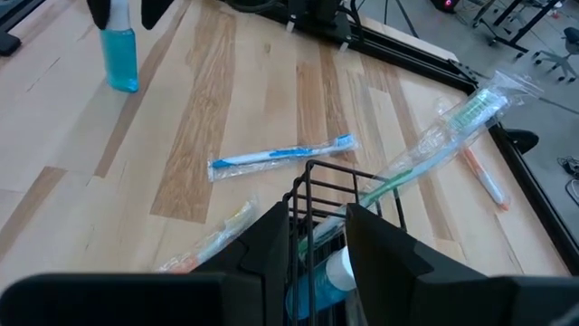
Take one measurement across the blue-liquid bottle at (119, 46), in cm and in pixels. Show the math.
Actual span ≈ 3.0 cm
Edges: (102, 48), (135, 45)
Span in the image = √((135 − 102)² + (48 − 45)²) = 33 px
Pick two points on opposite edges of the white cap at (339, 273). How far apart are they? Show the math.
Actual span ≈ 2.1 cm
Edges: (335, 252), (343, 290)
Span in the image = √((343 − 335)² + (290 − 252)²) = 39 px
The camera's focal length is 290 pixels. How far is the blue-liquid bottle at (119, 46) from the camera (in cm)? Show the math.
Distance = focal length × actual span / span in the image = 290 × 3.0 / 33 = 26.4 cm
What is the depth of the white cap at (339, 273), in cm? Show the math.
Distance = focal length × actual span / span in the image = 290 × 2.1 / 39 = 15.6 cm
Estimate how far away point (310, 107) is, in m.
0.408
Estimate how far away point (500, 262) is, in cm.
36.2
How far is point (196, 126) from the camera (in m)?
0.316
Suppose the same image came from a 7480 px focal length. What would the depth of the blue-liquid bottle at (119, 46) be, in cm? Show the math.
Distance = focal length × actual span / span in the image = 7480 × 3.0 / 33 = 680.0 cm
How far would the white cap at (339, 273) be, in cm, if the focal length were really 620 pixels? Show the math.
Distance = focal length × actual span / span in the image = 620 × 2.1 / 39 = 33.4 cm
